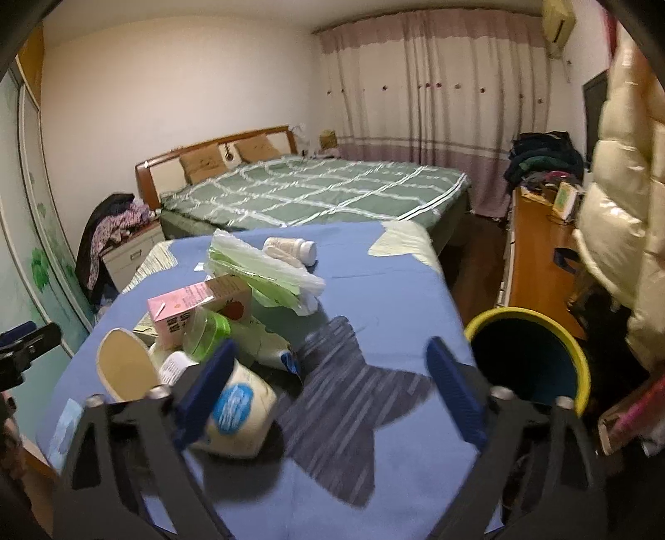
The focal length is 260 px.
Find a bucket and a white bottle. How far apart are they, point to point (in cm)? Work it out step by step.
Bucket: at (523, 351), depth ≈ 34.3 cm
White bottle: at (301, 248), depth ≈ 40.3 cm
Gap across the image ≈ 42.9 cm
Depth gap = 40.3 − 34.3 = 6.0 cm
Straight-line distance = √(gap across the image² + depth gap²) = √(42.9² + 6.0²) = 43.3 cm
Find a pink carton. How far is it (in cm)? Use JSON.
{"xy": [227, 295], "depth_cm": 26.4}
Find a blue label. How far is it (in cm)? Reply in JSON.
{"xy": [232, 409], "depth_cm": 14.7}
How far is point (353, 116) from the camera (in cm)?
290.7
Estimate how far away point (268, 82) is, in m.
2.393
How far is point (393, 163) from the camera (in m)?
2.136
